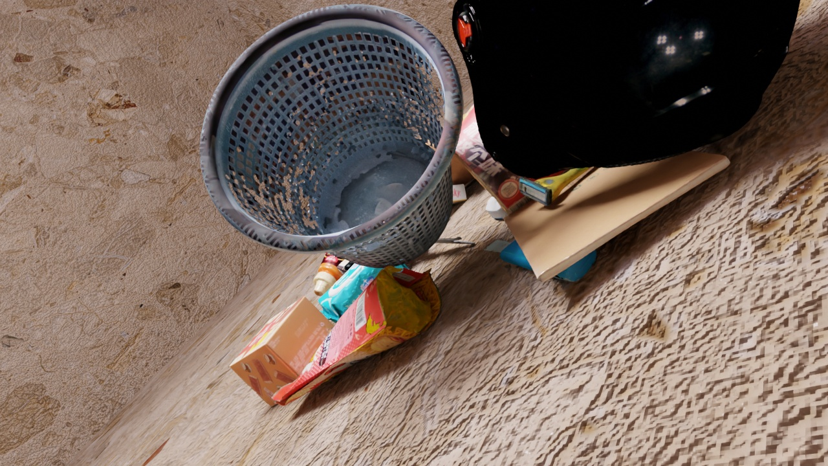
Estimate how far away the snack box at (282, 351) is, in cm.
75.5
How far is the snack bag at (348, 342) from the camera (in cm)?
63.8
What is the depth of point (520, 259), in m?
0.515
